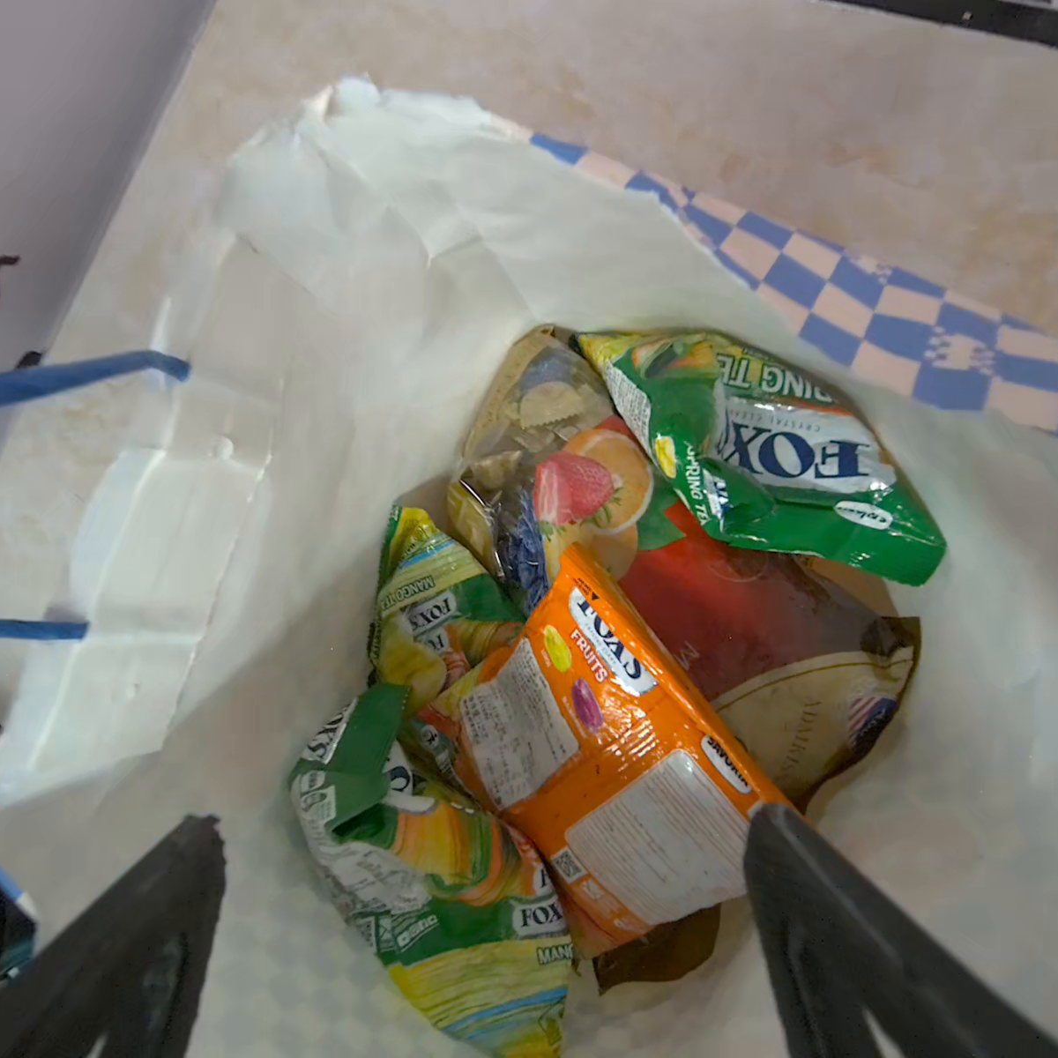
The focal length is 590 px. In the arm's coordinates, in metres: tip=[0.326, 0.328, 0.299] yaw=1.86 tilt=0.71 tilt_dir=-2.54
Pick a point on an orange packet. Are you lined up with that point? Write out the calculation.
Orange packet: pixel (580, 736)
Spot straight below the gripper: (581, 727)
Offset right in the picture ~ -0.001 m
Offset up in the picture ~ -0.004 m
Picture right, in the arm's axes = (cos(yaw), sin(yaw)) = (cos(1.86), sin(1.86)) = (-0.285, 0.958)
Picture up, in the arm's axes = (-sin(yaw), cos(yaw)) = (-0.958, -0.285)
Move = offset right * picture right + offset up * picture up = -0.001 * (-0.285, 0.958) + (-0.004) * (-0.958, -0.285) = (0.004, 0.000) m
New position = tip + move = (0.326, 0.328) + (0.004, 0.000) = (0.330, 0.328) m
Distance to move = sqrt(0.004**2 + 0.000**2) = 0.004 m
Lined up (within 0.02 m)? 0.004 < 0.02, so yes
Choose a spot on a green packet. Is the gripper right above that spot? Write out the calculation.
Green packet: pixel (786, 479)
Spot straight below the gripper: (581, 727)
Offset right in the picture ~ 0.082 m
Offset up in the picture ~ 0.089 m
Picture right, in the arm's axes = (cos(yaw), sin(yaw)) = (cos(1.86), sin(1.86)) = (-0.285, 0.958)
Picture up, in the arm's axes = (-sin(yaw), cos(yaw)) = (-0.958, -0.285)
Move = offset right * picture right + offset up * picture up = 0.082 * (-0.285, 0.958) + 0.089 * (-0.958, -0.285) = (-0.109, 0.053) m
New position = tip + move = (0.326, 0.328) + (-0.109, 0.053) = (0.217, 0.381) m
Distance to move = sqrt((-0.109)**2 + 0.053**2) = 0.121 m
Lined up (within 0.02 m)? 0.121 >= 0.02, so no
